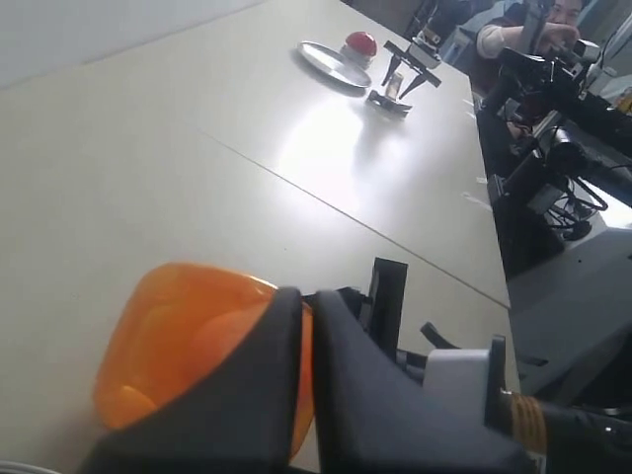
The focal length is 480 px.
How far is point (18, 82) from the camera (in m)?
0.528
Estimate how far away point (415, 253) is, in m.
0.606
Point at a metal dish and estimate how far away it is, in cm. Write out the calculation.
Pixel: (321, 56)
Opposite edges: (299, 43), (369, 85)
Span in the image = sqrt((369 - 299)**2 + (85 - 43)**2) = 82 px
Physical span ~ 15.4 cm
Depth = focal length * physical span / span in the image = 480 * 15.4 / 82 = 90.1 cm
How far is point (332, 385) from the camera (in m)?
0.077
